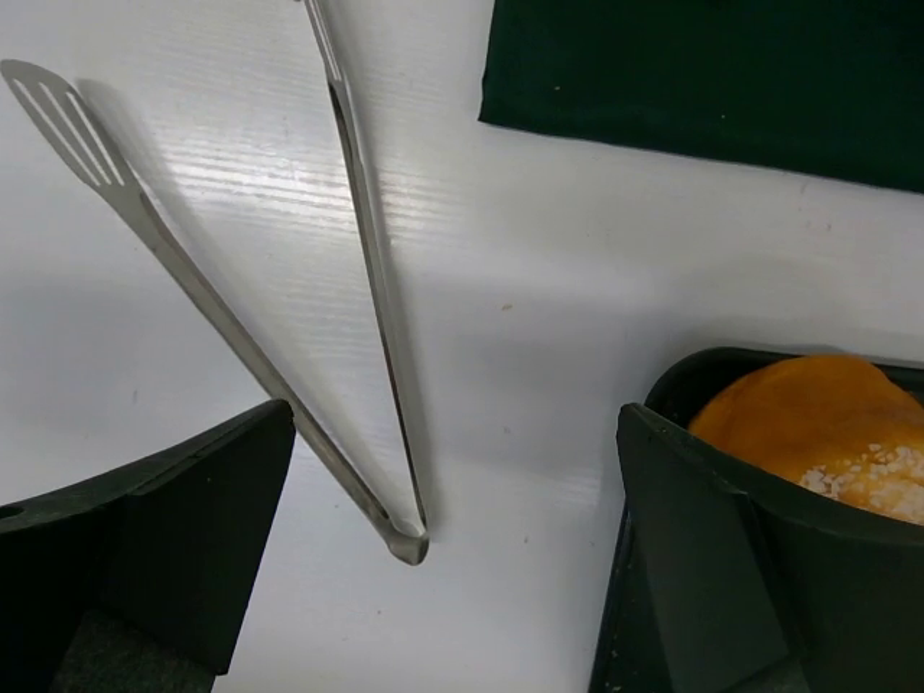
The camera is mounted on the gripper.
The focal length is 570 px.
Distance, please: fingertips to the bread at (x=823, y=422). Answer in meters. Close to 0.142 m.
